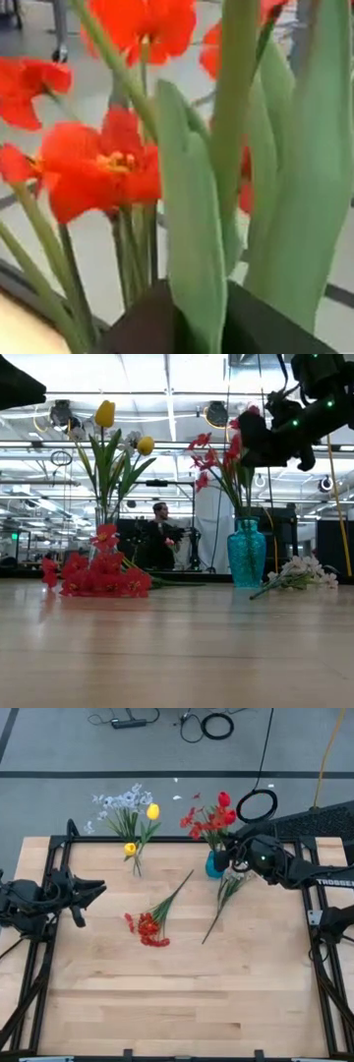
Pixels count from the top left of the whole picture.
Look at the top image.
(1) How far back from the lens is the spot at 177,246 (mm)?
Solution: Roughly 94 millimetres.
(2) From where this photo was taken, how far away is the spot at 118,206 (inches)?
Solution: Roughly 4.9 inches.
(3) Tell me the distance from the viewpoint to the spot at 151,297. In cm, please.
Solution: Looks like 9.2 centimetres.
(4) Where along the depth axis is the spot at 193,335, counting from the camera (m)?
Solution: I'd say 0.090 metres.
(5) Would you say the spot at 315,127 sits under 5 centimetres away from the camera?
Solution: no
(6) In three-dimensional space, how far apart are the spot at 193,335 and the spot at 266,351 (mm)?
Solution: About 20 millimetres, straight-line.
